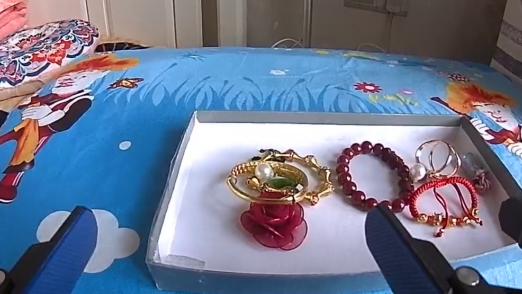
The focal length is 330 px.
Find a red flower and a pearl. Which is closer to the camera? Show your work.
Red flower: pixel (280, 226), depth ≈ 20.8 cm
Pearl: pixel (263, 171), depth ≈ 25.5 cm
Compare the depths: 20.8 < 25.5
Closer: red flower
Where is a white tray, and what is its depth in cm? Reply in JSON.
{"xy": [198, 250], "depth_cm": 20.9}
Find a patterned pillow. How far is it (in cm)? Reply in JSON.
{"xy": [27, 59], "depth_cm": 60.3}
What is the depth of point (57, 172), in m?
0.280
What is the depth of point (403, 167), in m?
0.257
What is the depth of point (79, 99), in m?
0.393
